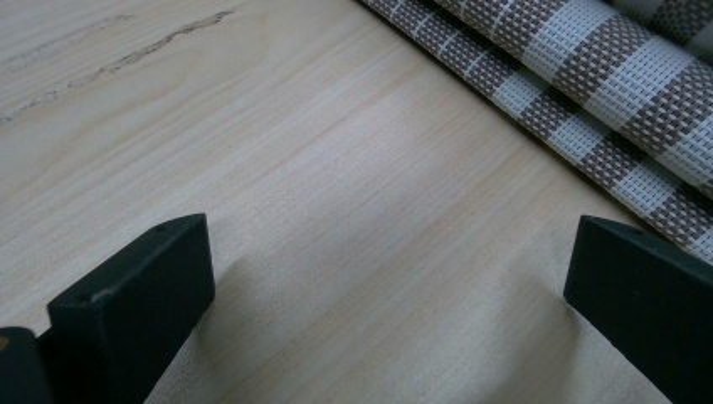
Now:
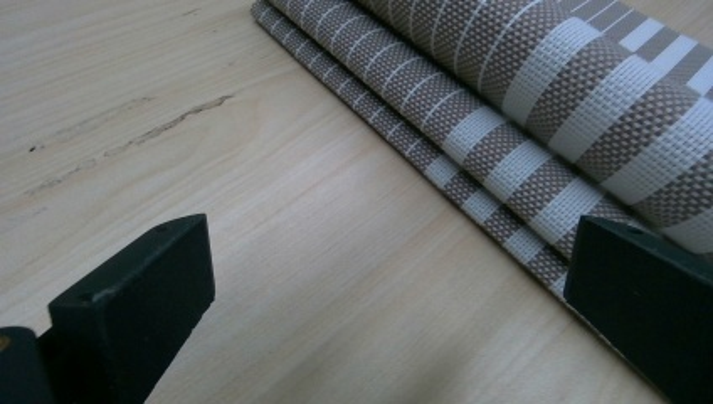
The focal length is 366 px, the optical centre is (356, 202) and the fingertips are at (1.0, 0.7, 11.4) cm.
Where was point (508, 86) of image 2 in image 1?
out of view
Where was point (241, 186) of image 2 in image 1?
[247, 120]
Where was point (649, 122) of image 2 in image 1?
out of view
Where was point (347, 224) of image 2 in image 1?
[391, 166]
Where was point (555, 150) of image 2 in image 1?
[702, 48]
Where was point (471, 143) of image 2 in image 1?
[566, 50]
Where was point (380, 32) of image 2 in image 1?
out of view
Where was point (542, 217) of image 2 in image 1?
[681, 147]
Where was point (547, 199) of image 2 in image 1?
[691, 119]
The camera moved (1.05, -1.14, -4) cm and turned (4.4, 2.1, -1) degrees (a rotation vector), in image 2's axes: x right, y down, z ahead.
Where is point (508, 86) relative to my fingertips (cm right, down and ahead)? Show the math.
Same point in image 1: out of view, so can't triangulate
Depth ≈ 13.7 cm
Right of the camera = (x - centre x) * depth / focal length = (508 - 356) * 13.7 / 366 = 5.7 cm
Down from the camera = (y - centre y) * depth / focal length = (86 - 202) * 13.7 / 366 = -4.3 cm
From the fingertips = (right, down, depth) - fingertips = (5.7, -4.3, 13.7) - (1.0, 0.7, 11.4) = (4.7, -5.0, 2.3) cm
Would the fingertips close on that exact spot? no
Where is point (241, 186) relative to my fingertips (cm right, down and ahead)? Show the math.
Same point in image 1: (247, 120)
Lens distortion: small
With the camera's turn undone = (247, 120) rotated by (-4.4, -2.1, 1) degrees = (235, 146)
Disparity in y = 146 - 186 = -40 px
Pixels from centre = 146 - 202 = -56 px
Depth = (focal length * move down - pixels from centre * move ahead) / disparity = (366 * (-1.14) - (-56) * (-4)) / (-40) = (-417.24 - 224) / (-40) = -641.24 / (-40) = 16.0 cm
Right of the camera = (x - centre x) * depth / focal length = (241 - 356) * 16.0 / 366 = -5.0 cm
Down from the camera = (y - centre y) * depth / focal length = (186 - 202) * 16.0 / 366 = -0.7 cm
From the fingertips = (right, down, depth) - fingertips = (-5.0, -0.7, 16.0) - (1.0, 0.7, 11.4) = (-6.0, -1.4, 4.6) cm
Would the fingertips close on that exact spot? no
